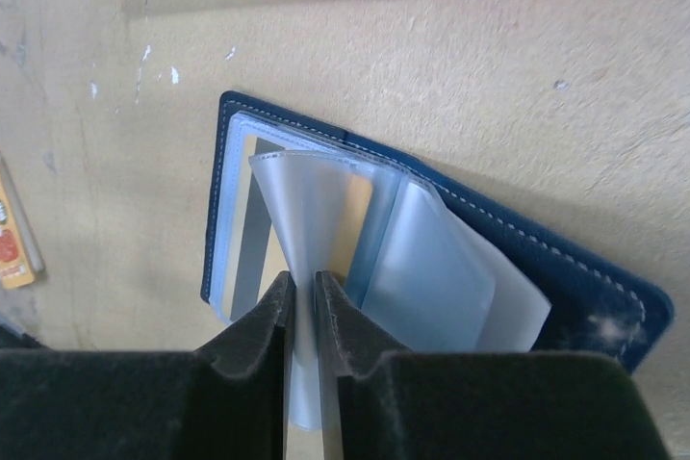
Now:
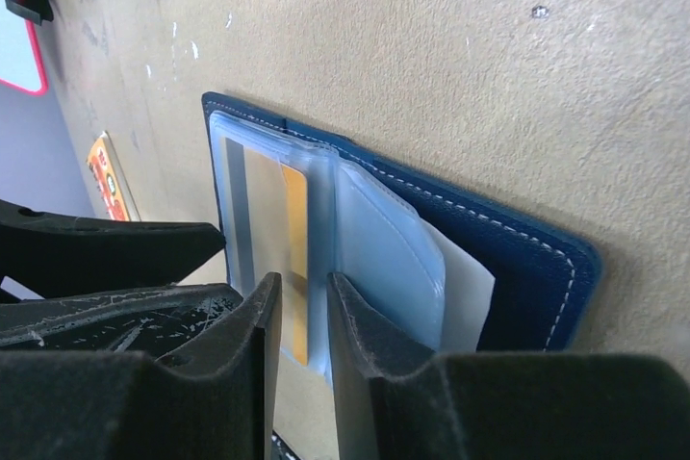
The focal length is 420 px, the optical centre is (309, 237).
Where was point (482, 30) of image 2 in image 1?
[512, 92]
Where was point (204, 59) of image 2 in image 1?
[187, 85]
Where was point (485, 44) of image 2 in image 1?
[514, 103]
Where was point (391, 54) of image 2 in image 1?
[423, 102]
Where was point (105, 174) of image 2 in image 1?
out of view
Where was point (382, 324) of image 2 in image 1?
on the gripper
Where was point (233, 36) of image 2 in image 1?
[234, 67]
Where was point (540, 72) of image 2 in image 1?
[558, 127]
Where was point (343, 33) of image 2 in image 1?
[373, 79]
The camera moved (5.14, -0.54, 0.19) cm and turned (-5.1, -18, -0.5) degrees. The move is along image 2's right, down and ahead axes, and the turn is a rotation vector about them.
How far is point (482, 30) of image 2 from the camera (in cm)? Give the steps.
Same point in image 1: (512, 92)
Lens distortion: small
Without the rotation = (512, 92) rotated by (5.1, 18, 0.5) degrees = (729, 8)
Shift in x = 729 - 482 = 247 px
Pixels from centre = 729 - 309 = 420 px
Depth = (focal length * move right - pixels from centre * move ahead) / shift = (420 * 5.14 - 420 * 0.19) / 247 = (2158.8 - 79.8) / 247 = 2079 / 247 = 8.4 cm
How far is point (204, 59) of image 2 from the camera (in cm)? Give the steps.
Same point in image 1: (187, 85)
Lens distortion: small
Without the rotation = (187, 85) rotated by (5.1, 18, 0.5) degrees = (322, 48)
Shift in x = 322 - 204 = 118 px
Pixels from centre = 322 - 309 = 13 px
Depth = (focal length * move right - pixels from centre * move ahead) / shift = (420 * 5.14 - 13 * 0.19) / 118 = (2158.8 - 2.47) / 118 = 2156.33 / 118 = 18.3 cm
